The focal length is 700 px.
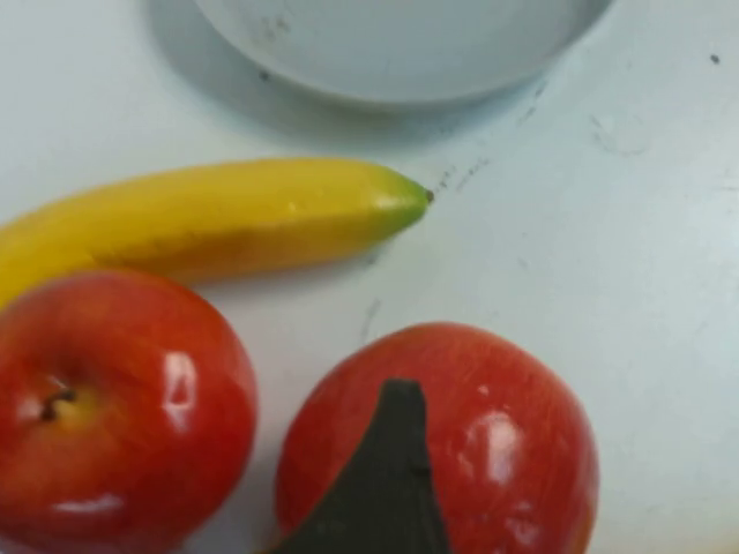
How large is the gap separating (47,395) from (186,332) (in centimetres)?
3.5

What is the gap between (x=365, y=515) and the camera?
0.230 ft

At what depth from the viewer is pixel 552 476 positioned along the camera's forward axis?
0.149 m

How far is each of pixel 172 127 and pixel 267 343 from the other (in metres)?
0.100

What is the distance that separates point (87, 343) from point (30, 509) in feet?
0.128

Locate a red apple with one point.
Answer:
[462,444]

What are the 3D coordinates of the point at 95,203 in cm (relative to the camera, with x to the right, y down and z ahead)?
(-8.5, -2.6, 22.2)

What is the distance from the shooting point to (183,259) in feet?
0.734

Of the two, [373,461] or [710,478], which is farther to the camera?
[710,478]

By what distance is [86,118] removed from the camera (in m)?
0.283

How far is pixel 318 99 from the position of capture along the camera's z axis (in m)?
0.271

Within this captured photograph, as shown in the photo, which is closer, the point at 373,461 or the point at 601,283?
the point at 373,461

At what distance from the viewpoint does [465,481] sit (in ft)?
0.470

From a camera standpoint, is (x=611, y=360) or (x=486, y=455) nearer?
(x=486, y=455)

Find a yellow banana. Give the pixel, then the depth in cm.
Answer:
(221, 221), 22.1 cm

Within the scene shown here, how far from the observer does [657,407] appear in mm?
231

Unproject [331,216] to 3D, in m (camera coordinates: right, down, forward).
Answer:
(-0.011, -0.023, 0.226)

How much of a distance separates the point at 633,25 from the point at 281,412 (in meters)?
0.209

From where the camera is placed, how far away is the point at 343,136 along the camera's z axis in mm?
273
